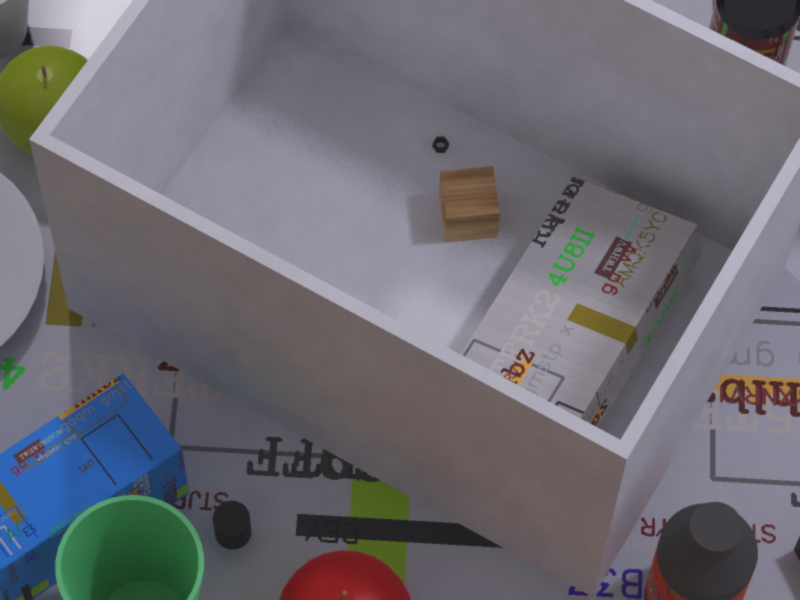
I'd like the distance from the camera to the cylinder located at 232,525. Use metres. Digits only.
1.56
Between the bottle located at 703,555 and the surface at 242,180, which is at greater depth?
surface at 242,180
The box located at 586,299 is less than 3 meters from camera, true?
yep
What is the direct line distance between the box located at 586,299 and the bottle located at 703,555, in metres? Digits only.
0.21
Estimate the camera's range to the block located at 469,204. Use metres. Digits only.
1.65
Find the real distance, not the image one, between the block located at 469,204 and the cylinder located at 232,525. Use metres. Digits only.
0.26
Compute the norm of the vector from the surface at 431,424 to the surface at 230,415. Use metres. Digits only.
0.19
